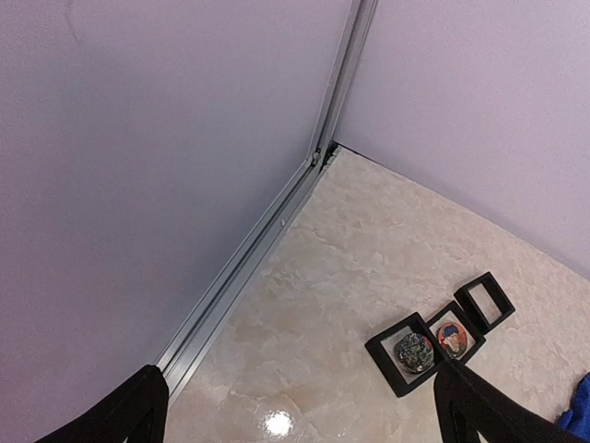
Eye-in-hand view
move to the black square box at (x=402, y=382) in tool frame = Right 4.1 inches, then down 6.8 inches, then forward 4.7 inches
